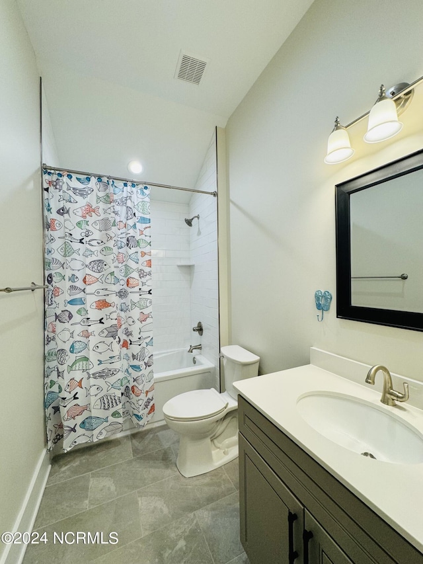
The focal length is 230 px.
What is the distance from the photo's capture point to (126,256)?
1945mm

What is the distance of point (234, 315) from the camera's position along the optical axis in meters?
2.13

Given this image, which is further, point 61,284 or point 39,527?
point 61,284

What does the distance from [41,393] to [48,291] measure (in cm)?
72

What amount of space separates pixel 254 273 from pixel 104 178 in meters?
1.45

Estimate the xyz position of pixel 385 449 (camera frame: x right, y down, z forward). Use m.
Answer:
(0.60, 0.58, 0.79)

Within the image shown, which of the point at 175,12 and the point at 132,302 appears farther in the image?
the point at 132,302

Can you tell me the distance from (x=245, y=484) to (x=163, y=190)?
2.71 metres

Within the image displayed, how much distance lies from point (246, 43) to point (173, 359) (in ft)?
9.66

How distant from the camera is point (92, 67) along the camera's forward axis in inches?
64.7

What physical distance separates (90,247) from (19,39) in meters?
1.21

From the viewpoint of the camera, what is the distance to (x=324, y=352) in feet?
3.95

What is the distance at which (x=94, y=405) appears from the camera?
1784 mm

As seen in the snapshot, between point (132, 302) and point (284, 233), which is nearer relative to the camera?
point (284, 233)

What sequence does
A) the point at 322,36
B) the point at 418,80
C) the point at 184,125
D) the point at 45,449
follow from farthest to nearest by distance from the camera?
1. the point at 184,125
2. the point at 45,449
3. the point at 322,36
4. the point at 418,80

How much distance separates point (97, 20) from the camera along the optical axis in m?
1.35

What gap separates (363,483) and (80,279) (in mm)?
1917

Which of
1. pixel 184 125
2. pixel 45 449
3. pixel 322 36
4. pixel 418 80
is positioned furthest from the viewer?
pixel 184 125

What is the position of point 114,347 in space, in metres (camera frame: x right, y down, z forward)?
(-0.79, 0.53, 1.85)

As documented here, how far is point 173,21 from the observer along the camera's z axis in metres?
1.36

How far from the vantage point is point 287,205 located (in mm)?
1473

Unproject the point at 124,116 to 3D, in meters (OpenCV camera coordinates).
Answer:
(-0.75, -1.43, 1.96)

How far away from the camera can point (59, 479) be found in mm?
1550
